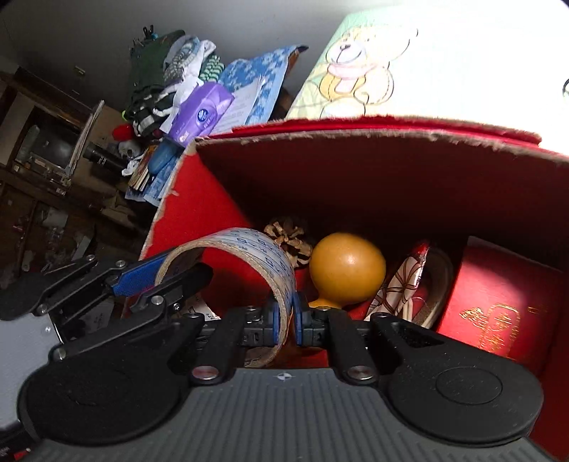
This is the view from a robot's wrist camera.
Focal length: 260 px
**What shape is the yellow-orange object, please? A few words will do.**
Round, like a ball

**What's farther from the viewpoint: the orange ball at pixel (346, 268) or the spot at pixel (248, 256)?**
The orange ball, by depth.

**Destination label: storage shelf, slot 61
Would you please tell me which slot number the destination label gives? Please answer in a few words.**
Slot 61

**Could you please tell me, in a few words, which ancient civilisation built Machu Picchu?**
The Inca

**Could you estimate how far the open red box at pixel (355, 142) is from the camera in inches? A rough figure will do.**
Close to 5 inches.

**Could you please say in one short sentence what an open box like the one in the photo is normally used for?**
It is normally used for storing or carrying things.

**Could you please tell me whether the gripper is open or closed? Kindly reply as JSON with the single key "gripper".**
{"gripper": "closed"}

